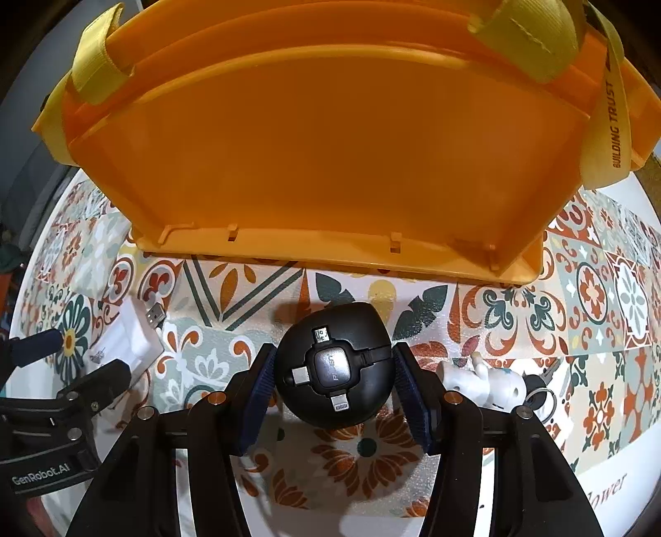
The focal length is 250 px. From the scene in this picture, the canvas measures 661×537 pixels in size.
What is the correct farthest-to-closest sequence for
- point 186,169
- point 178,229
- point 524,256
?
point 178,229
point 524,256
point 186,169

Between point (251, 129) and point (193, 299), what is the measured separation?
0.379ft

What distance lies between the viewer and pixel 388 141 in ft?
0.24

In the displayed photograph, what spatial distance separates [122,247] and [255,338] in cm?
17.0

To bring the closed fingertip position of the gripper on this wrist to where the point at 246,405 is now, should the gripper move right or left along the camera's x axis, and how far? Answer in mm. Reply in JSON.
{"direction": "left", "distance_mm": 30}

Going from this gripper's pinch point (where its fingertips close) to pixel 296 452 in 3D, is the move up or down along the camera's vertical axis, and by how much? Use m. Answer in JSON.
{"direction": "down", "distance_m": 0.049}

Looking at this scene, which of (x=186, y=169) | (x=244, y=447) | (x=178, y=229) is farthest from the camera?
(x=178, y=229)

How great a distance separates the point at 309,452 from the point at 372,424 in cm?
3.5

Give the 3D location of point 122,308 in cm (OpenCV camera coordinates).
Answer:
(-14.6, 1.6, 13.0)

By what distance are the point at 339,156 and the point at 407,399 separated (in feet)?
0.31

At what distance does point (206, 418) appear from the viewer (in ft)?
0.21

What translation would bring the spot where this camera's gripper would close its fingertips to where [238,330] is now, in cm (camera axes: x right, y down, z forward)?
(-5.6, -1.0, 0.7)

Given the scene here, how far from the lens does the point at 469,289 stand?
0.14m

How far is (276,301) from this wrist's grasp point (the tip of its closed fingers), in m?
0.04

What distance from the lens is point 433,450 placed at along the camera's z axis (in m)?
0.06

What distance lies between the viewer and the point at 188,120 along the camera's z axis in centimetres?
6.4

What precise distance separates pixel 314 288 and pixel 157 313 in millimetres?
108

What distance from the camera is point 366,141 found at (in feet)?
0.24

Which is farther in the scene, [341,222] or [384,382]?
[341,222]

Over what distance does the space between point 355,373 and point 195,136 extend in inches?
4.45

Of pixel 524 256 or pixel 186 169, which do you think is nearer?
pixel 186 169

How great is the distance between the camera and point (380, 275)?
14.4 centimetres

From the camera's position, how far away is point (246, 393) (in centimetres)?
8.0

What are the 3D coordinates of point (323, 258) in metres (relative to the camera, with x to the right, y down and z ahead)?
(-0.006, -0.014, 0.133)

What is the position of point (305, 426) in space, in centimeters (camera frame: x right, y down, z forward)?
(-1.5, 7.2, 11.4)

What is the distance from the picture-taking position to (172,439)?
6.0cm

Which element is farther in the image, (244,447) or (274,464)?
(274,464)
